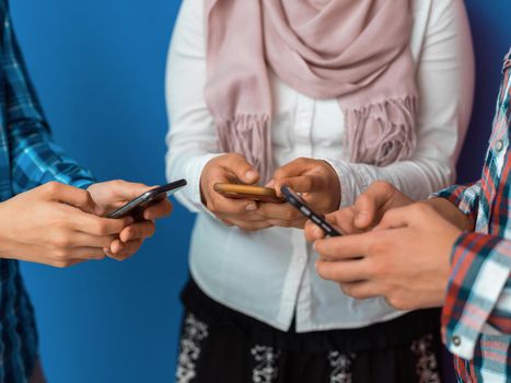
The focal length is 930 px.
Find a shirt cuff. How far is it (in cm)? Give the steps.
Pixel: (194, 184)
Opposite edges: (192, 210), (200, 155)
Size in the image = √((200 - 192)² + (210 - 155)²) = 56 px
Actual size ≈ 9.7 cm
Distance = focal length · actual size / size in the image = 930 · 9.7 / 56 = 161.1 cm
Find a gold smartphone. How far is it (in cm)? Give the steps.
Pixel: (248, 193)
Opposite edges: (213, 187), (285, 200)
Size in the image = √((285 - 213)² + (200 - 187)²) = 73 px
Actual size ≈ 10.8 cm
Distance = focal length · actual size / size in the image = 930 · 10.8 / 73 = 137.6 cm
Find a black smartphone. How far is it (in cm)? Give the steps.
Pixel: (148, 199)
Opposite edges: (106, 217), (185, 181)
Size in the image = √((185 - 106)² + (217 - 181)²) = 87 px
Actual size ≈ 12.8 cm
Distance = focal length · actual size / size in the image = 930 · 12.8 / 87 = 136.8 cm
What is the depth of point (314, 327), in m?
1.704
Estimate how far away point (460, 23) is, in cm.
164.6
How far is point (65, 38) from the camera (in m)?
2.130
